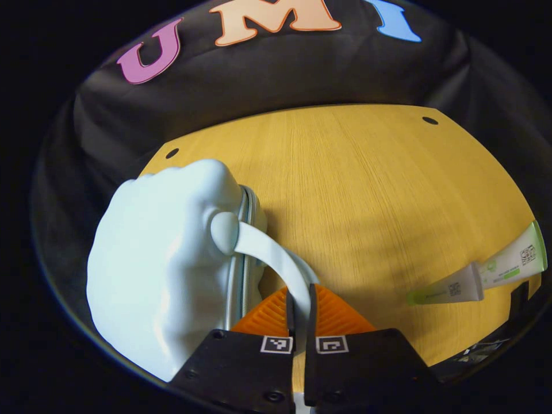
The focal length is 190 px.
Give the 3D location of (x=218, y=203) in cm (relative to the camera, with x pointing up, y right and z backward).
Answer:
(0.3, -4.9, -15.2)

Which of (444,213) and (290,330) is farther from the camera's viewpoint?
(444,213)

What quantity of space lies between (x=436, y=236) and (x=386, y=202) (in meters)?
0.090

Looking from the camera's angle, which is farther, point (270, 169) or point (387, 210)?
point (270, 169)

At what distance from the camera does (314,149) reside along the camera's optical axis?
318mm

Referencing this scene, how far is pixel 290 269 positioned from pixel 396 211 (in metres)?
0.170

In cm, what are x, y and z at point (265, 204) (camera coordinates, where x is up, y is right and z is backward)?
(0.3, -1.5, -26.2)

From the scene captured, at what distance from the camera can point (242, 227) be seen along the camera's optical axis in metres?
0.151

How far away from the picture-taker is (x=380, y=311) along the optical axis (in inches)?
5.47

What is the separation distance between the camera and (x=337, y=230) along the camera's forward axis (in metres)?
0.211

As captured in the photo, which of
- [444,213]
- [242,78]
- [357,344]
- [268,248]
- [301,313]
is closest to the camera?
[357,344]

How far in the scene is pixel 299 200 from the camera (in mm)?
252

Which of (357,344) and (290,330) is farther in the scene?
(290,330)

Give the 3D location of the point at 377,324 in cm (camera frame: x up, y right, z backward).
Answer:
(-13.9, 9.9, -13.2)

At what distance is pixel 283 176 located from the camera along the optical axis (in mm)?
290

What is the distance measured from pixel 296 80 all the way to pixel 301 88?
0.109 feet

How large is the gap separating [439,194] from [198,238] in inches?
12.31

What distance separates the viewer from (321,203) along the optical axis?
240 millimetres

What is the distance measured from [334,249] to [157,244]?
0.181 metres

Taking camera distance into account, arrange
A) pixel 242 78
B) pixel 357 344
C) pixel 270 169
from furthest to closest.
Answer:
pixel 242 78 > pixel 270 169 > pixel 357 344

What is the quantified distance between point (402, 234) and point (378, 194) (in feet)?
0.244

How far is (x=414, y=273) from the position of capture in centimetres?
15.2

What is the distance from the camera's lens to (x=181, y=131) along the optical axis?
0.554 metres
